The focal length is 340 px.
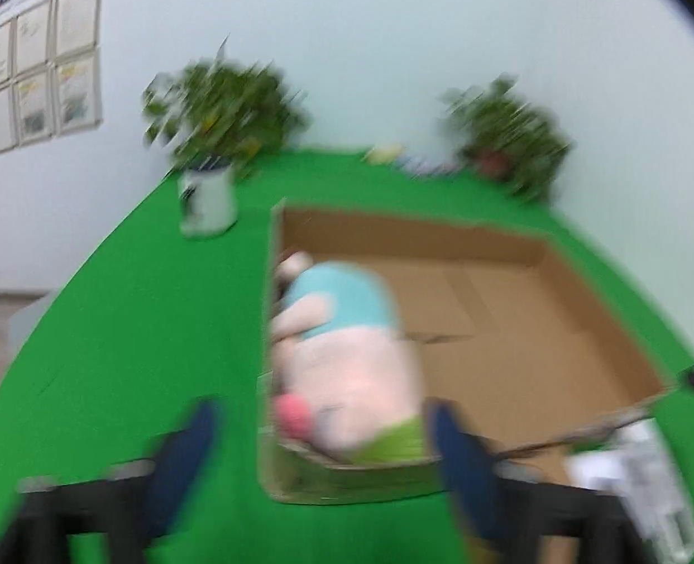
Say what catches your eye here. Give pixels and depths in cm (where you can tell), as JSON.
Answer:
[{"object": "white pot", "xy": [207, 201], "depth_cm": 50.7}, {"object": "white printed packet", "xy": [639, 486]}, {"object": "open cardboard box", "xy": [544, 313], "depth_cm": 45.2}, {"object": "green table", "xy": [109, 369], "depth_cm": 27.2}, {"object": "plush toy", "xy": [349, 358], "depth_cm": 19.7}]

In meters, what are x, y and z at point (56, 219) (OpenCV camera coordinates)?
(-1.342, -0.327, 1.153)

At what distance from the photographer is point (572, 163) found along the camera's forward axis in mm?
932

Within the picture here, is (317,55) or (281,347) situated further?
(317,55)

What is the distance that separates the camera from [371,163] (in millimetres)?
1064

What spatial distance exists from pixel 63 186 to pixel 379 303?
1.586 meters

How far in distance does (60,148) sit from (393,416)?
163.4cm

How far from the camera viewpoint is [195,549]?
0.521 feet

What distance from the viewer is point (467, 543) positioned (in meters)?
0.187

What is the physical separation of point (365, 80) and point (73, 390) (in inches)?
48.89

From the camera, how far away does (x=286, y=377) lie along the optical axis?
202mm

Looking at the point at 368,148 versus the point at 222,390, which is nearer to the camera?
the point at 222,390

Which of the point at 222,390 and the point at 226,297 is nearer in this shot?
the point at 222,390

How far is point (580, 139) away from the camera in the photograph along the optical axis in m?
0.875

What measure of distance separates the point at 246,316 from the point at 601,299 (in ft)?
1.601

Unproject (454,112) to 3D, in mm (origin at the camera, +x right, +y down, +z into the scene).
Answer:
(415, -649, 1147)

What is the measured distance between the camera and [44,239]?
46.73 inches

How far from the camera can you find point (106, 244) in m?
0.477
